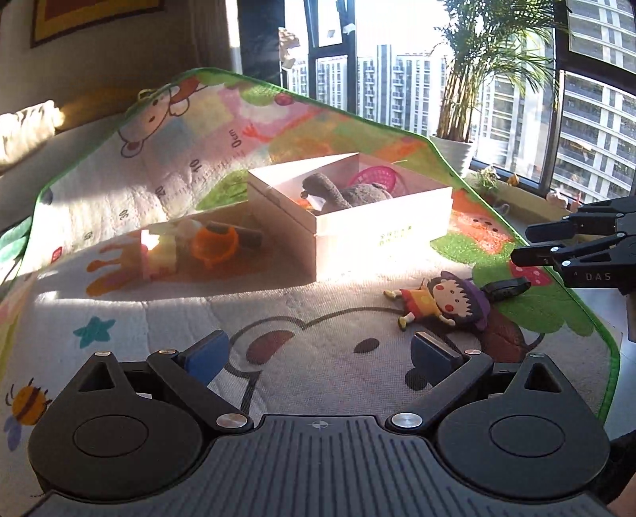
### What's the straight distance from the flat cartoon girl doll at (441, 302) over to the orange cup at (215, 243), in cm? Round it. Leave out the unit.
24

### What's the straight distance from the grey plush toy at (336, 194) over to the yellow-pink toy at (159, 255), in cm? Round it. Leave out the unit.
20

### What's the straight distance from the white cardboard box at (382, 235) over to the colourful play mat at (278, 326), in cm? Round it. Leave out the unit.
14

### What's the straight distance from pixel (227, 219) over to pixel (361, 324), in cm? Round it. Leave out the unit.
27

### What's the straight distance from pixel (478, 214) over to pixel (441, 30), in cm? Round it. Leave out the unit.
190

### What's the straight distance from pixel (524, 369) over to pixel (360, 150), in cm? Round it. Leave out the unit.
61

